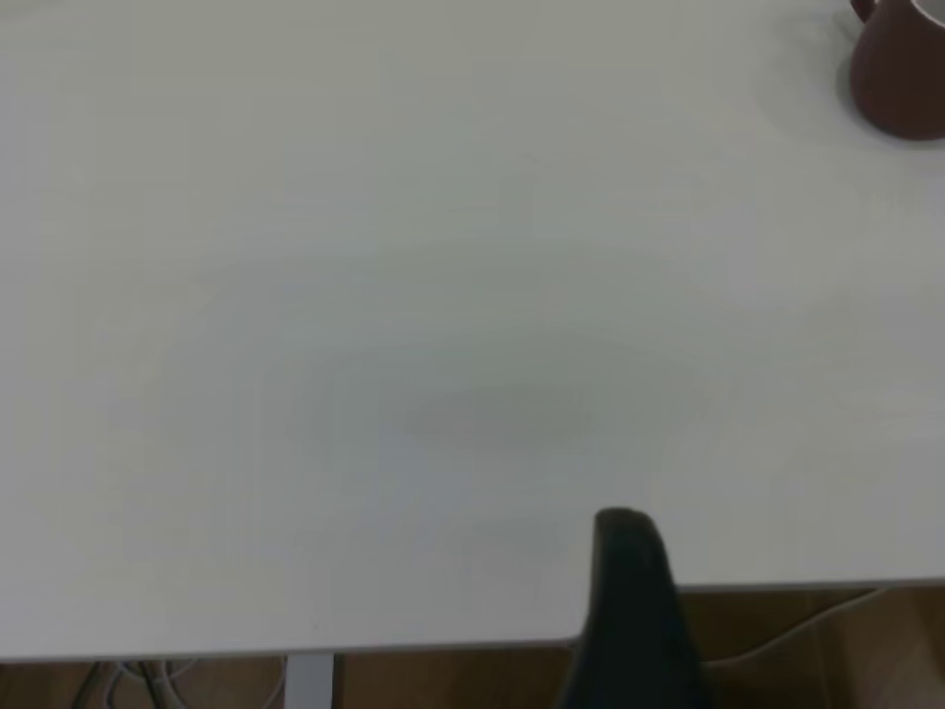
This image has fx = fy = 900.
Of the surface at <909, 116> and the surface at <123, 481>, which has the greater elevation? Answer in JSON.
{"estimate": "surface at <909, 116>"}

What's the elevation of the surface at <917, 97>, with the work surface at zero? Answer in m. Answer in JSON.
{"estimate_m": 0.043}

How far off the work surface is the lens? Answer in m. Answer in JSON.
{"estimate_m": 0.477}

